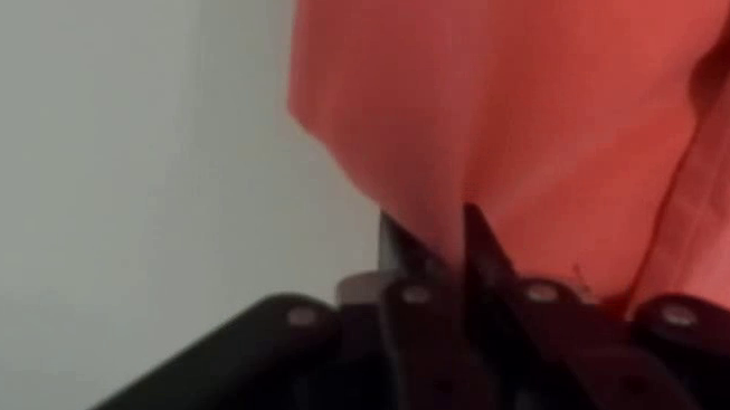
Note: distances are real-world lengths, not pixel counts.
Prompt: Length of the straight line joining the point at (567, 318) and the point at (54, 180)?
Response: 16.0 cm

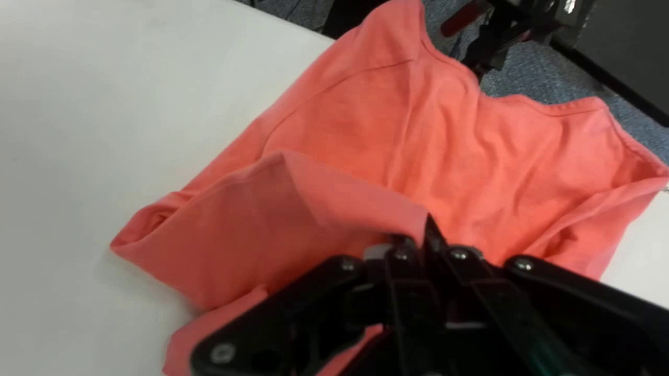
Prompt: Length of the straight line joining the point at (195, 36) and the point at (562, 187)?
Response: 30.5 cm

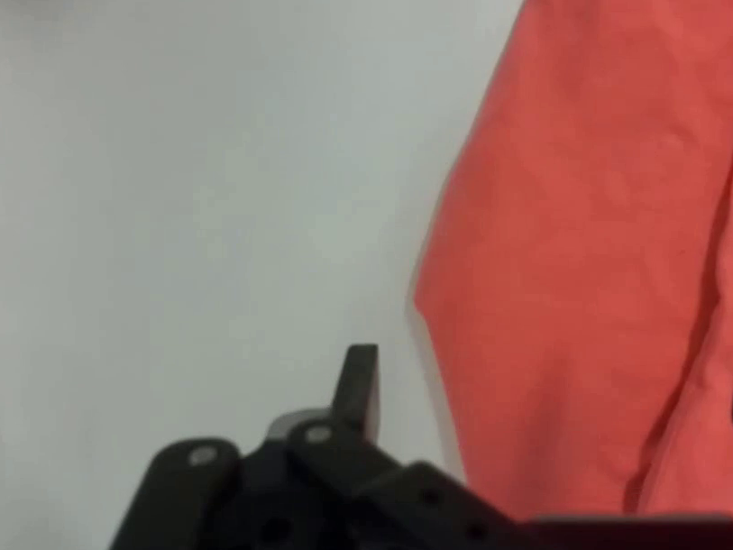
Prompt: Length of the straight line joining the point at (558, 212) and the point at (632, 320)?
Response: 5.0 cm

